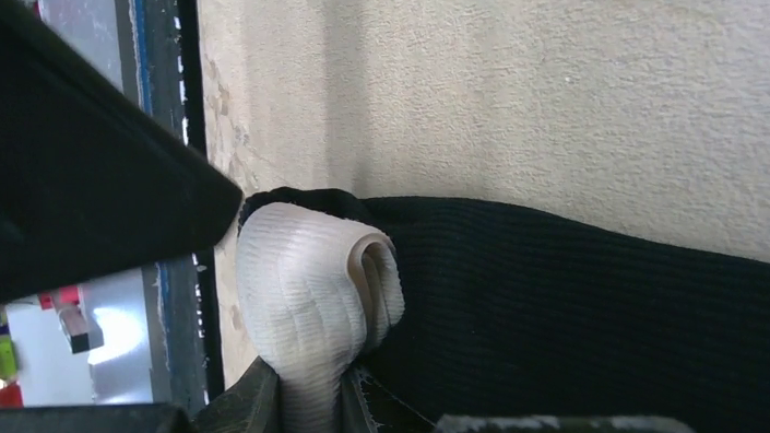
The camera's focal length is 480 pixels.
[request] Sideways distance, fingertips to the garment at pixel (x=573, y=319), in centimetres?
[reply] Right 4.9 centimetres.
